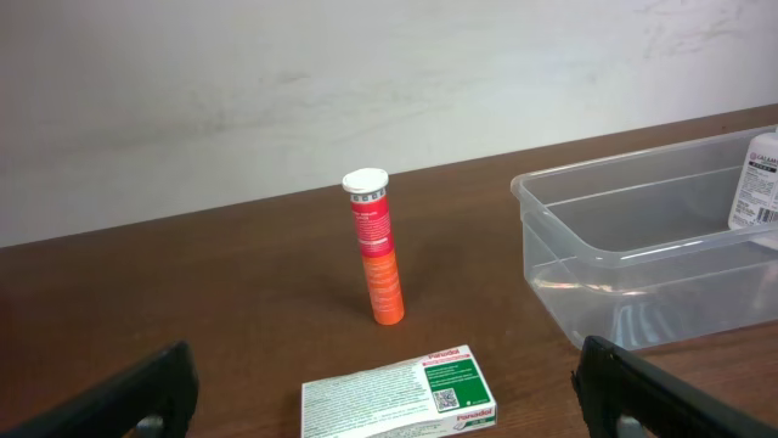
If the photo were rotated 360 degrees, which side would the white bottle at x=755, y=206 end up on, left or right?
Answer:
Right
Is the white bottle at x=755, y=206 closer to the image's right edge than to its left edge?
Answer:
Yes
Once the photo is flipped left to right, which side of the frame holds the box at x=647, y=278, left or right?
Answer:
Left
